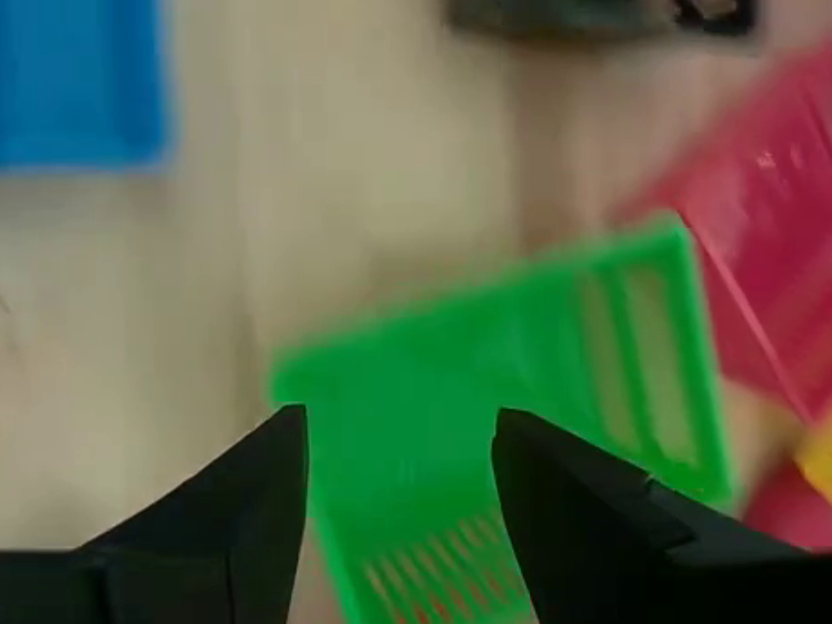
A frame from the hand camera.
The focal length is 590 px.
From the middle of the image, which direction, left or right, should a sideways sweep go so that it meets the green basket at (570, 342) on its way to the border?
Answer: right
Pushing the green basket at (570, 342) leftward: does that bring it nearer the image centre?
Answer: yes
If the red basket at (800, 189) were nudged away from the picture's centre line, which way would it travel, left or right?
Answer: right
